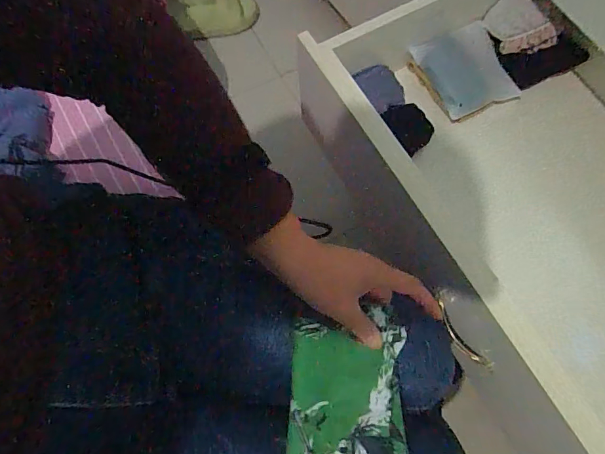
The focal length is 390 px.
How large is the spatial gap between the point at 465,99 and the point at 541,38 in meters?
0.16

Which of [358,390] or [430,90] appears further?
[430,90]

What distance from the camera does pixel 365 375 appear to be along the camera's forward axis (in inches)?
13.50

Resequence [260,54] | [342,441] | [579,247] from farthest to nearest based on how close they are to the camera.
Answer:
[260,54] > [579,247] > [342,441]

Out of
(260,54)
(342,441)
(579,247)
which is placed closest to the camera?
(342,441)

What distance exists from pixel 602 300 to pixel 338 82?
501 mm

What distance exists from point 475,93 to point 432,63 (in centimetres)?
8.6

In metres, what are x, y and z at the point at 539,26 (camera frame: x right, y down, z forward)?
(0.382, -0.322, 0.632)

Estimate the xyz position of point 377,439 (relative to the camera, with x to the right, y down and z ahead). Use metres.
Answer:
(0.062, 0.177, 0.328)

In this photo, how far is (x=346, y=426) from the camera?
0.33 metres

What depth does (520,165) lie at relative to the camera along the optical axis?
25.27 inches

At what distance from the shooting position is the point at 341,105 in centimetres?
53.7

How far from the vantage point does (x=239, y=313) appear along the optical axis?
0.35 m

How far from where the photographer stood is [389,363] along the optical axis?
348 millimetres

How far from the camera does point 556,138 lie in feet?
2.10

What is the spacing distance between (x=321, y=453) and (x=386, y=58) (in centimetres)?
64.3

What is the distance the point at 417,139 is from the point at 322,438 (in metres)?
0.47

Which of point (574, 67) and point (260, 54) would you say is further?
point (260, 54)

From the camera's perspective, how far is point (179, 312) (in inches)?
13.66

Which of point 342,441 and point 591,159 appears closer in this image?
point 342,441

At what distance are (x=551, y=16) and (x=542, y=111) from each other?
0.478 feet

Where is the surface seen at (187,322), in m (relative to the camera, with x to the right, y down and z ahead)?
(-0.102, 0.084, 0.348)

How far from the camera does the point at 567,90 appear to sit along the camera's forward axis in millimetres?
652
